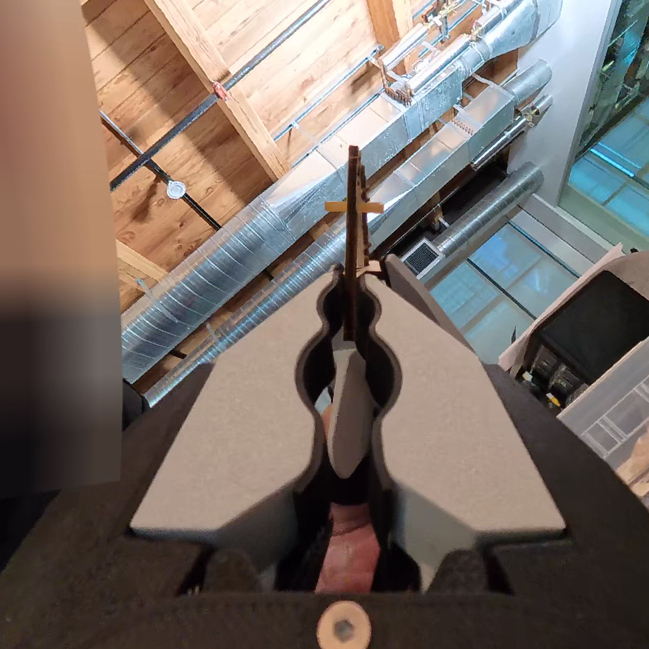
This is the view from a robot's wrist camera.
Question: Does the camera see the point at x=621, y=98 from a shorter distance than the point at x=41, y=534?
Answer: No.

Question: Does the camera see the point at x=306, y=528 from a shorter distance than the point at x=277, y=319?
Answer: Yes.

Question: Does the camera see the point at x=563, y=432 from a shorter distance than the point at x=324, y=246?
Answer: Yes.

Question: From this vantage point, how far off is the point at x=554, y=509?
Answer: Approx. 0.065 m.

